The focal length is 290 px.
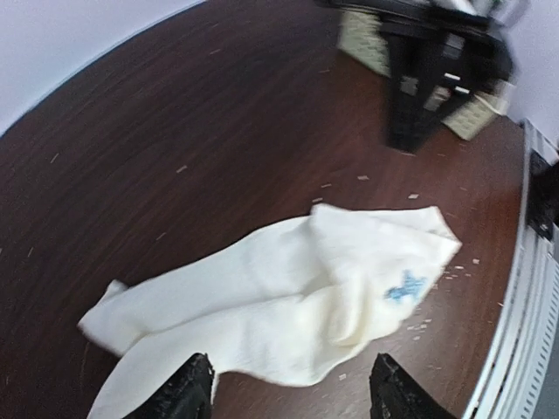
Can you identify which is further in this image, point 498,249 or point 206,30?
point 206,30

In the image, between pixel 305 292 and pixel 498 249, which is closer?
pixel 305 292

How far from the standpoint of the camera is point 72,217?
26.0 cm

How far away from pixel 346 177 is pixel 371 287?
0.442 feet

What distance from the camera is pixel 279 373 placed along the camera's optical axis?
19.9 centimetres

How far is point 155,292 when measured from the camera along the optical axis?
0.744 ft

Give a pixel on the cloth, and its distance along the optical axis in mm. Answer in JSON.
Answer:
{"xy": [293, 383], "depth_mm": 195}

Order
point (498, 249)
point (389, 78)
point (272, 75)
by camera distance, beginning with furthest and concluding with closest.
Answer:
point (272, 75) → point (498, 249) → point (389, 78)

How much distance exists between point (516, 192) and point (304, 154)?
36.4 centimetres

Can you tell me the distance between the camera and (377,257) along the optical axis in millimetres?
279

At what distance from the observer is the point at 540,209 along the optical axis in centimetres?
36.6

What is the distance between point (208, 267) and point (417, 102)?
0.727 feet

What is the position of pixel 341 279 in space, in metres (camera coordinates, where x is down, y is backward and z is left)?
(0.051, -0.237, -0.046)

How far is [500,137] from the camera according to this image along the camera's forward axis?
17.16 inches

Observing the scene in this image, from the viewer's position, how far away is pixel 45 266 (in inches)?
9.19

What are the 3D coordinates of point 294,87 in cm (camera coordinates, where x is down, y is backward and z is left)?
(-18.3, -38.4, -1.1)

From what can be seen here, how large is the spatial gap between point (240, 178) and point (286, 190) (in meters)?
0.05

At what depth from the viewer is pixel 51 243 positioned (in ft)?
0.80
